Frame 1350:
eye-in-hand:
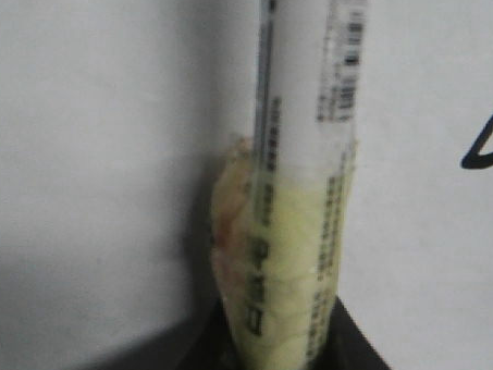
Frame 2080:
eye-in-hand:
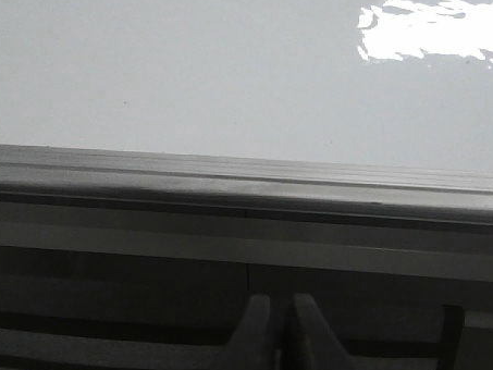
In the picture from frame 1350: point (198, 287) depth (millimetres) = 123
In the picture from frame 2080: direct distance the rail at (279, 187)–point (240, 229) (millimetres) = 33
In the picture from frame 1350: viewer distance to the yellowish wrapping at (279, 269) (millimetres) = 87
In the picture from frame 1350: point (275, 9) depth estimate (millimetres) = 76
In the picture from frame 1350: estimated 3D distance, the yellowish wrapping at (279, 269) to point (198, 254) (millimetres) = 38
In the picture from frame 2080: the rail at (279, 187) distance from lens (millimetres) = 232
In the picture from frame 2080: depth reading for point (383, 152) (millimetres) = 239
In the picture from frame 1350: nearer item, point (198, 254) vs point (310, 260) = point (310, 260)
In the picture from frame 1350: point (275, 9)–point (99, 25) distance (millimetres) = 42
